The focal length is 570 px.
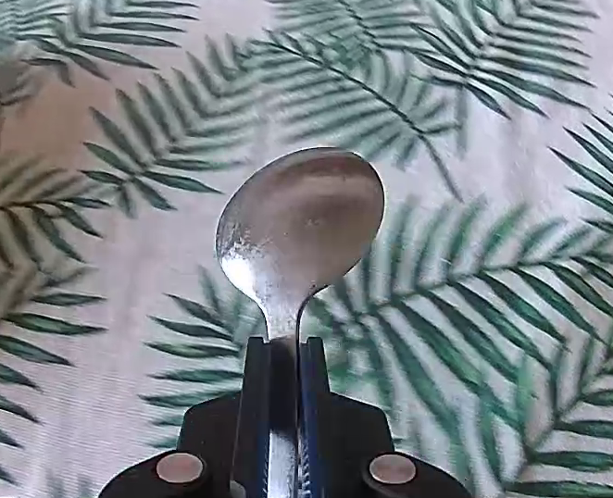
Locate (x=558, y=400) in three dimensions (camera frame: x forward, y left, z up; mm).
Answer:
(172, -84, -51)

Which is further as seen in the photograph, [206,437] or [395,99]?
[395,99]

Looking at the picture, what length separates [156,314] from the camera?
194mm

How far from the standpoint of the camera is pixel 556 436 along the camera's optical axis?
0.166m

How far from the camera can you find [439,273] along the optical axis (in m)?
0.199

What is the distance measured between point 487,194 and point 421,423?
0.308 ft

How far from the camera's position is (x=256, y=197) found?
15.1 cm

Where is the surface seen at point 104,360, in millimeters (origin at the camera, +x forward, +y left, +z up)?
(186, 69, -39)

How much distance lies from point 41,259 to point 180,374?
0.077 metres

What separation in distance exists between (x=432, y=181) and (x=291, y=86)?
0.079 meters

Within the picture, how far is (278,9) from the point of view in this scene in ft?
0.922

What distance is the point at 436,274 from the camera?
198mm

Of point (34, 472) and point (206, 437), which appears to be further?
point (34, 472)

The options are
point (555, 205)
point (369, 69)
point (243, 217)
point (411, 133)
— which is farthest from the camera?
point (369, 69)

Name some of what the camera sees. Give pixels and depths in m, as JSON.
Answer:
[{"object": "metal spoon", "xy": [302, 213], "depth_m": 0.148}]

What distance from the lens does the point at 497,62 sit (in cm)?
25.5

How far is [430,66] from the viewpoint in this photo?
254 millimetres

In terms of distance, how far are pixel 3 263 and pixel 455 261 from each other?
0.575ft
